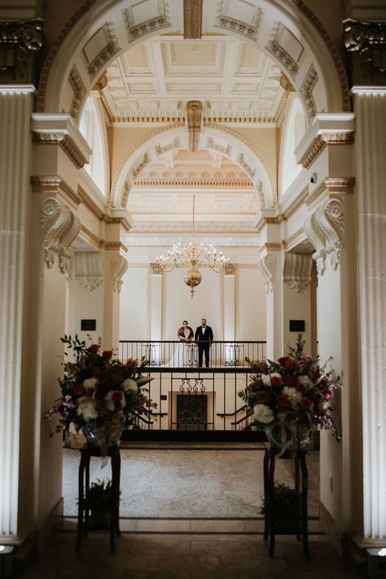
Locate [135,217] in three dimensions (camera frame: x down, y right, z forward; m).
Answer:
(-2.41, -1.91, 15.45)

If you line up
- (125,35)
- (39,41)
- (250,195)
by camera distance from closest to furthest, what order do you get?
(39,41)
(125,35)
(250,195)

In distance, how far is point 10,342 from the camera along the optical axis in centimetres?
373

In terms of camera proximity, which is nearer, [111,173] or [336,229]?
[336,229]

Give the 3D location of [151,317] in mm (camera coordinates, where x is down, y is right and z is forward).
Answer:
(946, -1405, 15898)

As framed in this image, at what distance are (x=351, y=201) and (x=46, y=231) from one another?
260cm

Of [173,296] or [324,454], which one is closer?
[324,454]

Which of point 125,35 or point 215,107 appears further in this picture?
point 215,107

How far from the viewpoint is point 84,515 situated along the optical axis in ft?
14.8

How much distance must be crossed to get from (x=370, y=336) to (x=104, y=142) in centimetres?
609

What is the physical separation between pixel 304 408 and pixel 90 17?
149 inches

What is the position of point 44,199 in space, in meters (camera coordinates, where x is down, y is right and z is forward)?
(-0.77, -1.27, 3.97)

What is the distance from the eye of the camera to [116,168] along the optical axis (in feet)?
27.5

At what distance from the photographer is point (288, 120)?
7.72 metres

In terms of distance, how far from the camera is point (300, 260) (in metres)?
7.93

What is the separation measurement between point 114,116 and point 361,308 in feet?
20.2

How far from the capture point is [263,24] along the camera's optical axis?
14.8 ft

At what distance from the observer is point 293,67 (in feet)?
15.4

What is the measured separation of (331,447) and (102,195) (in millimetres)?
5614

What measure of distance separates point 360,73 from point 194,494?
4.70m

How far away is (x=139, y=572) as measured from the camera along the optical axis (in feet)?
11.8

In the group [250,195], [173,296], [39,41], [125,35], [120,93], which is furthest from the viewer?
[173,296]

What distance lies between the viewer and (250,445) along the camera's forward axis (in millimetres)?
7562
